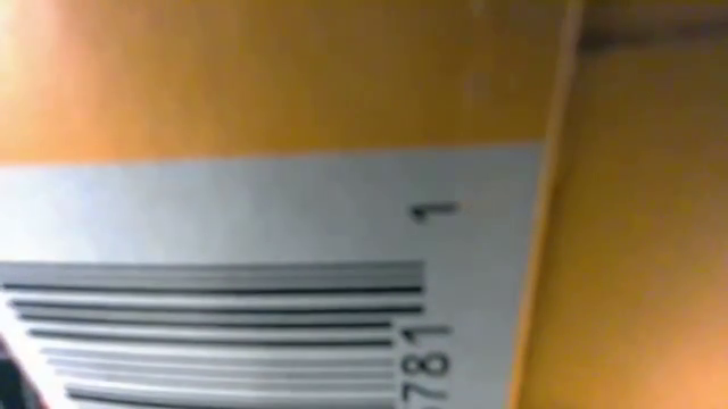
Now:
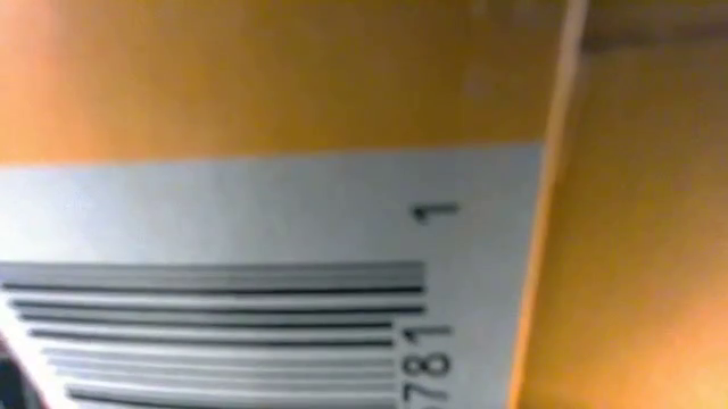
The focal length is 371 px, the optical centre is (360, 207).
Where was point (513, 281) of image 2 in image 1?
moved
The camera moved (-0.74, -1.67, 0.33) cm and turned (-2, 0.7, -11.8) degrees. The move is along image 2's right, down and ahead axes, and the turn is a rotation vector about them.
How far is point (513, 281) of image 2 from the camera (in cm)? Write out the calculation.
Same point in image 1: it moved, so can't triangulate
Estimated depth ≈ 3.6 cm
